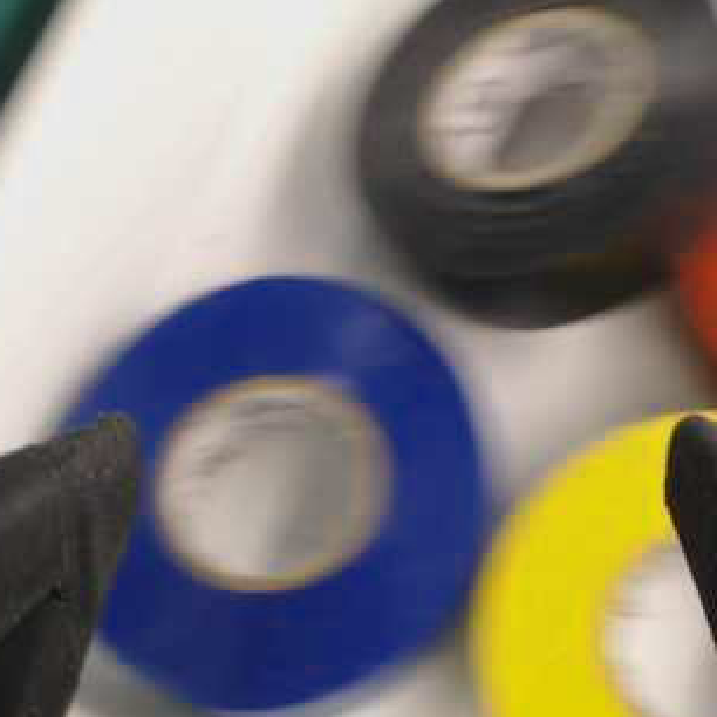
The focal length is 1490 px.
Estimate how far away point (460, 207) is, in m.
0.247
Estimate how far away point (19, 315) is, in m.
0.257
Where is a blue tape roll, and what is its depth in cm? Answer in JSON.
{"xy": [235, 647], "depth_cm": 23.8}
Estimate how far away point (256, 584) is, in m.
0.242
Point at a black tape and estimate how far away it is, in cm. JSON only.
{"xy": [544, 251], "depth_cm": 23.7}
